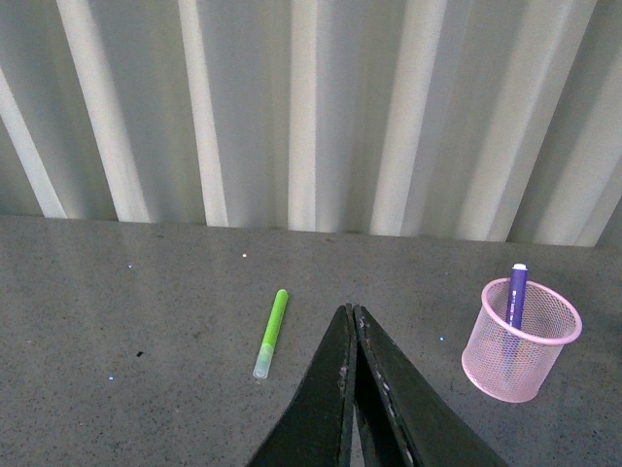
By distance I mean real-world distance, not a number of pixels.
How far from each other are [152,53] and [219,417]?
497 mm

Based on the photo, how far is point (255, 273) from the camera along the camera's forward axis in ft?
1.858

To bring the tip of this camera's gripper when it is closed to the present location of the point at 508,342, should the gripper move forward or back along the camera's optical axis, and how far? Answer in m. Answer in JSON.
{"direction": "forward", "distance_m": 0.265}

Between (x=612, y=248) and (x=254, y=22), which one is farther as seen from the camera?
(x=612, y=248)

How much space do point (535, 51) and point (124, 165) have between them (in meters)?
0.622

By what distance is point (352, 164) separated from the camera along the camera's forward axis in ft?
2.109

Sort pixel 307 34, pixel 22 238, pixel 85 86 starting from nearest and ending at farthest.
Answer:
1. pixel 307 34
2. pixel 85 86
3. pixel 22 238

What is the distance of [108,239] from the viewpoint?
630mm

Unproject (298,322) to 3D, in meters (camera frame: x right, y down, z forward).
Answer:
(-0.015, 0.105, 0.486)

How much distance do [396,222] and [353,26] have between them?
1.005 ft

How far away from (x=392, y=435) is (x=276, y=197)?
63.5 cm

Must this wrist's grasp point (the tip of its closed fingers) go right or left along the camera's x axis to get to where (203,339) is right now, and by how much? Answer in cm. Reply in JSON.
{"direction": "left", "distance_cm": 13.5}

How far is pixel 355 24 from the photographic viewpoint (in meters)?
0.517

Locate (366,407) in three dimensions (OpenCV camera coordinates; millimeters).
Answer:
(12, 35, 80)

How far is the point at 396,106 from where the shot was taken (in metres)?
0.560

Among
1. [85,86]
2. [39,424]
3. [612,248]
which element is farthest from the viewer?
[612,248]

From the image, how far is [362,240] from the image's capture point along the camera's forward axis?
65.6 centimetres

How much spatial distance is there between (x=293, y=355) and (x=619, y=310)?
45.9cm

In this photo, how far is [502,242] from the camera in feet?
2.202

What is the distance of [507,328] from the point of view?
0.359 metres

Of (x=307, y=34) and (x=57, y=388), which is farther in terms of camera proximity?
(x=307, y=34)

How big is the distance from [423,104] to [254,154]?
0.888ft

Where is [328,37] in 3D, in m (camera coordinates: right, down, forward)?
(0.023, -0.261, 0.501)

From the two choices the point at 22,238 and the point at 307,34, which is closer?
the point at 307,34

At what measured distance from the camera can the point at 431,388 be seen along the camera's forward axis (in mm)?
71

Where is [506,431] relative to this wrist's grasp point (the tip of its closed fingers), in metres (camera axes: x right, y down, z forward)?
(0.181, 0.165, 0.270)

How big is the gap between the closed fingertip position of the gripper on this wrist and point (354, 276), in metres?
0.473
